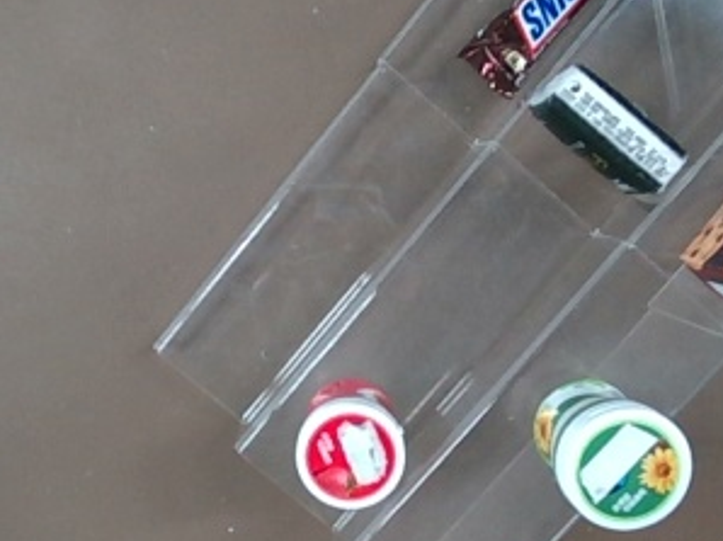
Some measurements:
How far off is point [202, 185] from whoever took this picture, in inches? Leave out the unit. 24.4
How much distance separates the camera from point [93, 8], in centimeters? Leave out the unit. 61.0
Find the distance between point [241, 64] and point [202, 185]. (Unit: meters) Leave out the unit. 0.079
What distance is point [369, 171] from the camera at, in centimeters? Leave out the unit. 61.7
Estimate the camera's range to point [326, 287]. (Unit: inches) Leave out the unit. 24.6
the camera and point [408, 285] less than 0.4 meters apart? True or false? False.
